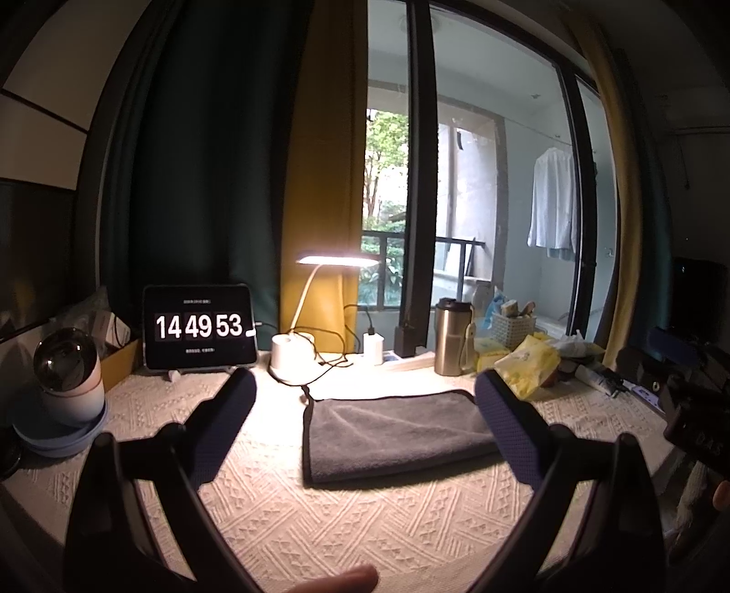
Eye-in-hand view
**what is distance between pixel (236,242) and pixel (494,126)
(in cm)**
255.7 centimeters

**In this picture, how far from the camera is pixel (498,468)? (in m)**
0.279 meters

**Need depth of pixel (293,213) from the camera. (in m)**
0.543 meters

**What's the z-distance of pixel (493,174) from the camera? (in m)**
2.175 meters

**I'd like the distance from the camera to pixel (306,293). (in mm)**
574 millimeters

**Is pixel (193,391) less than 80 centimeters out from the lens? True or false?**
True

